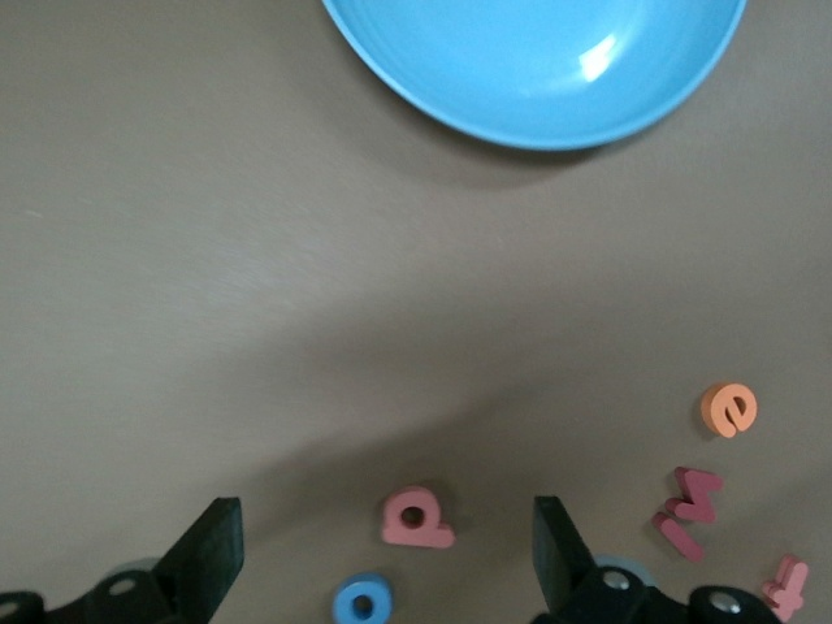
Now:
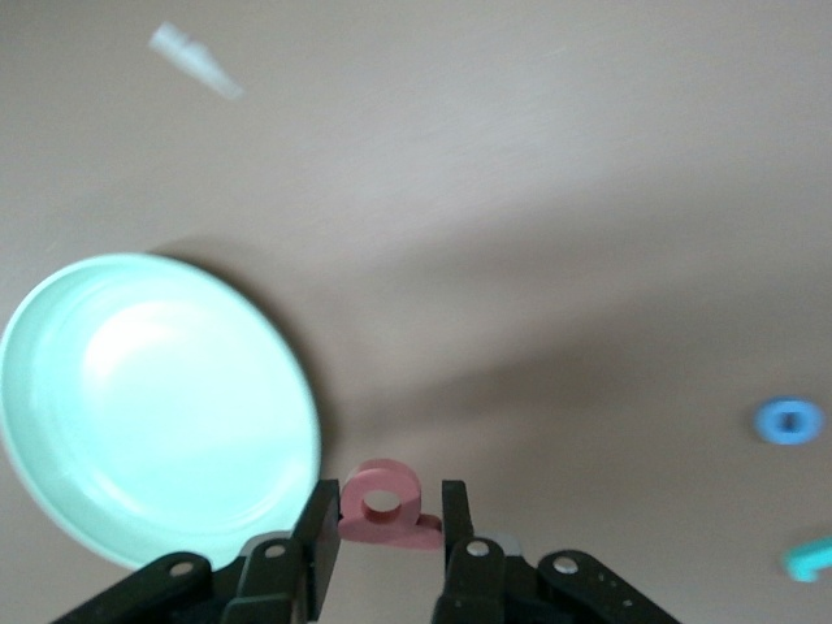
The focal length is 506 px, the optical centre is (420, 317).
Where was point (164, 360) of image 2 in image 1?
out of view
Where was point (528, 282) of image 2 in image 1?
[39, 483]
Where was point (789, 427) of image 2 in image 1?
[367, 608]
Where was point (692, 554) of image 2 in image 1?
out of view
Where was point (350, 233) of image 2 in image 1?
out of view
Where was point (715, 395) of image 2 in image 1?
[286, 588]
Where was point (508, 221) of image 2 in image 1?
[5, 411]
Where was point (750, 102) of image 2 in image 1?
[264, 272]
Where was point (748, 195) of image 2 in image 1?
[279, 365]
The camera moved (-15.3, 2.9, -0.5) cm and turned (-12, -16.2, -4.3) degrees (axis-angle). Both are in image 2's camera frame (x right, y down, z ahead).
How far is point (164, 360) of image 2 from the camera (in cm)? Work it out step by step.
Match in image 1: out of view, so can't triangulate
Estimated depth ≈ 29.6 cm
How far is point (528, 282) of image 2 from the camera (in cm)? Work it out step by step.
Match in image 1: (39, 483)
Lens distortion: small
Corrected for the turn = (39, 483) rotated by (12, 16.2, 4.3) degrees = (232, 337)
Disparity in x = 232 − 528 = -296 px
Pixels from centre = 232 − 420 = -188 px
Depth = (focal length × move right − pixels from centre × move ahead) ÷ disparity = (506 × (-15.3) − (-188) × (-0.5)) ÷ (-296) = (-7741.8 − 94) ÷ (-296) = -7835.8 ÷ (-296) = 26.5 cm
